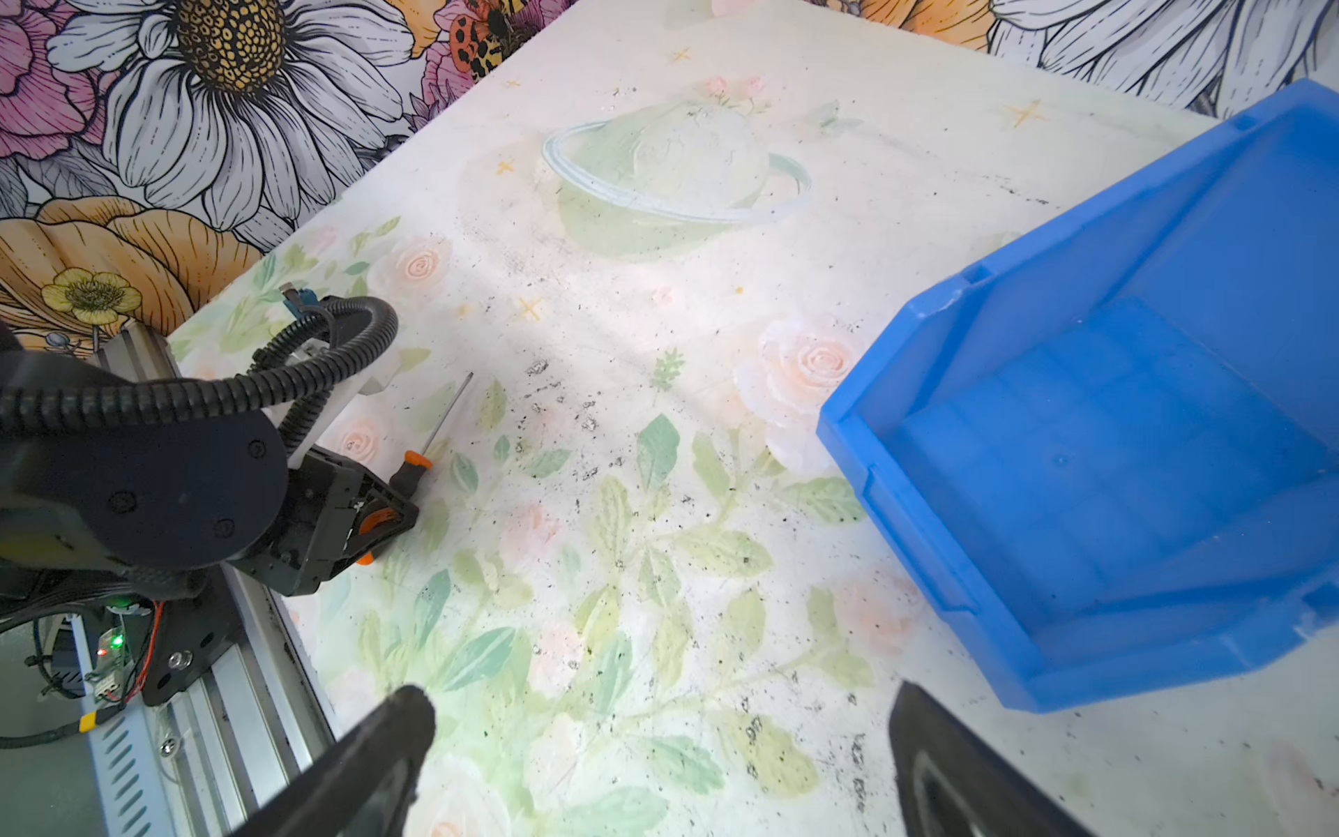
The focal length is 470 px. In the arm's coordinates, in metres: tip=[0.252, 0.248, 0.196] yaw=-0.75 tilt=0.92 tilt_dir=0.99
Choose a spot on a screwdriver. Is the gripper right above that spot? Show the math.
Screwdriver: at (417, 464)
Where the gripper would land: (726, 683)
Error right in the picture ~ -0.218 m
Error up in the picture ~ 0.136 m
Picture right, in the arm's axes = (cos(yaw), sin(yaw)) = (cos(-0.75), sin(-0.75)) = (0.732, -0.682)
Picture up, in the arm's axes = (-sin(yaw), cos(yaw)) = (0.682, 0.732)
Move = error right * picture right + error up * picture up = -0.218 * (0.732, -0.682) + 0.136 * (0.682, 0.732) = (-0.067, 0.248) m
Target = tip + move = (0.252, 0.248) + (-0.067, 0.248) = (0.185, 0.496) m
Distance to move = sqrt((-0.067)**2 + 0.248**2) = 0.257 m
Lined up (within 0.02 m)? 0.257 >= 0.02, so no
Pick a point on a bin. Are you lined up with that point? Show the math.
Bin: at (1086, 471)
Where the gripper would land: (726, 683)
Error right in the picture ~ 0.205 m
Error up in the picture ~ 0.097 m
Picture right, in the arm's axes = (cos(yaw), sin(yaw)) = (cos(-0.75), sin(-0.75)) = (0.732, -0.682)
Picture up, in the arm's axes = (-sin(yaw), cos(yaw)) = (0.682, 0.732)
Move = error right * picture right + error up * picture up = 0.205 * (0.732, -0.682) + 0.097 * (0.682, 0.732) = (0.216, -0.069) m
Target = tip + move = (0.252, 0.248) + (0.216, -0.069) = (0.468, 0.179) m
Distance to move = sqrt(0.216**2 + (-0.069)**2) = 0.227 m
Lined up (within 0.02 m)? 0.227 >= 0.02, so no
